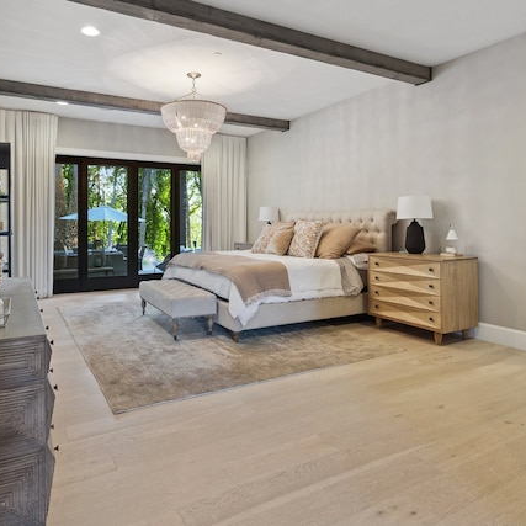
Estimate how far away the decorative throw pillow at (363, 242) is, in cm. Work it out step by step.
Edges: (345, 251), (377, 248)
Real size ≈ 35.6 cm
Size in the image = √((377 - 345)² + (251 - 248)²) = 32 px
Focal length ≈ 410 px
Distance from the camera = focal length × real size / size in the image = 410 × 35.6 / 32 = 456.1 cm
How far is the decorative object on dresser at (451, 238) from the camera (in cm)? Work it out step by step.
Edges: (452, 225), (448, 255)
Real size ≈ 29.3 cm
Size in the image = √((452 - 448)² + (255 - 225)²) = 30 px
Distance from the camera = focal length × real size / size in the image = 410 × 29.3 / 30 = 400.4 cm
